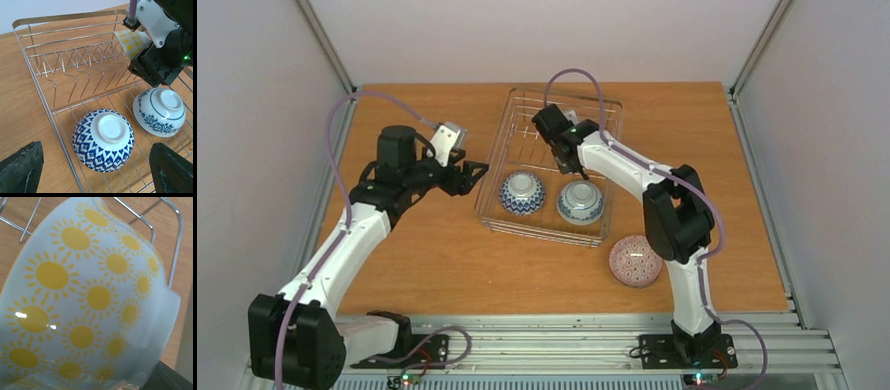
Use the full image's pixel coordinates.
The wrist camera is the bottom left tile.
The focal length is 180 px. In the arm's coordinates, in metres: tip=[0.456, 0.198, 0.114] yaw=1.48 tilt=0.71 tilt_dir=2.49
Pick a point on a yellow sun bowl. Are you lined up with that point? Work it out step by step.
Yellow sun bowl: pixel (81, 304)
Going straight down, the gripper lands at: (72, 363)
Error right in the image ≈ -0.012 m (measured in the arm's xy plane; from this camera angle, the point appears right of the landing spot)
Error up in the image ≈ 0.028 m
Image right, in the arm's axes = (cos(yaw), sin(yaw)) = (cos(1.48), sin(1.48)) = (0.091, 0.996)
Image up, in the arm's axes = (-sin(yaw), cos(yaw)) = (-0.996, 0.091)
Move = error right × image right + error up × image up = -0.012 × (0.091, 0.996) + 0.028 × (-0.996, 0.091) = (-0.029, -0.009) m
New position = tip + move = (0.456, 0.198) + (-0.029, -0.009) = (0.427, 0.189) m
Distance to move = √((-0.029)² + (-0.009)²) = 0.030 m
Lined up (within 0.02 m)? 0.030 ≥ 0.02, so no
